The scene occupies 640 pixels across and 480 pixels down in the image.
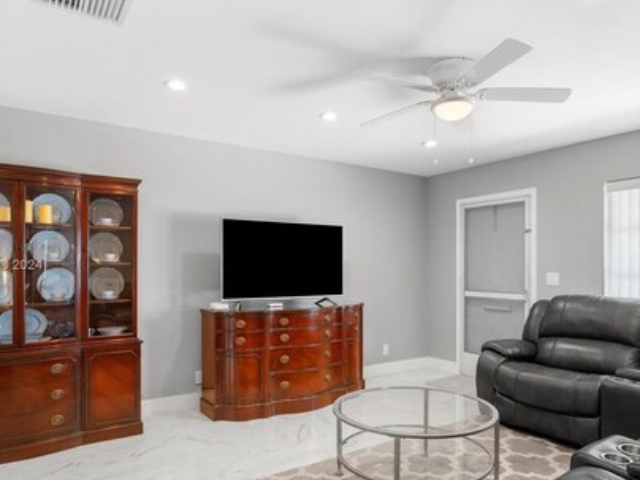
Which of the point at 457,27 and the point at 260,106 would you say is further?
the point at 260,106

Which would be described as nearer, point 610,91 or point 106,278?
point 610,91

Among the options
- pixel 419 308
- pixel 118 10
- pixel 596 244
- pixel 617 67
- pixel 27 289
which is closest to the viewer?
pixel 118 10

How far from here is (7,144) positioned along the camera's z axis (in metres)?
3.60

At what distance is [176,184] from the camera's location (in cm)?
425

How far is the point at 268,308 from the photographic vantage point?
4326 mm

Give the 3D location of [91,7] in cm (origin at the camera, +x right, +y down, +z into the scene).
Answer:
(-104, -106, 224)

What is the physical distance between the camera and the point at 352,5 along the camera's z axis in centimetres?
213

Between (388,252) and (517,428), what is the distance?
102 inches

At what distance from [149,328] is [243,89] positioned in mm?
2215

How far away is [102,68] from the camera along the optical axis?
9.53 ft

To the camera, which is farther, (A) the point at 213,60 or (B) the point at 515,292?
(B) the point at 515,292

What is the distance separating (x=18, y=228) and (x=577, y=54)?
375 centimetres

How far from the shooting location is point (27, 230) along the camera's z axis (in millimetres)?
3468

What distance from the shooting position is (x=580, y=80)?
287 centimetres

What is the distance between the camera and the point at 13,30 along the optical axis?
97.7 inches

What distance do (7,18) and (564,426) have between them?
405 cm

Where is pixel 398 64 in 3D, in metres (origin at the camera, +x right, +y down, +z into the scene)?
(0.46, -1.00, 2.69)

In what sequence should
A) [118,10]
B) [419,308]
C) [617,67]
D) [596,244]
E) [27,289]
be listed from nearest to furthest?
[118,10] → [617,67] → [27,289] → [596,244] → [419,308]

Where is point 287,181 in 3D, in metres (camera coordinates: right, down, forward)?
(-0.32, -0.59, 4.84)

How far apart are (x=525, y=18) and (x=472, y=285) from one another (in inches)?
143

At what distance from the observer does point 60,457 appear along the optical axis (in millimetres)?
3193

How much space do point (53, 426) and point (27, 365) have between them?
474 millimetres
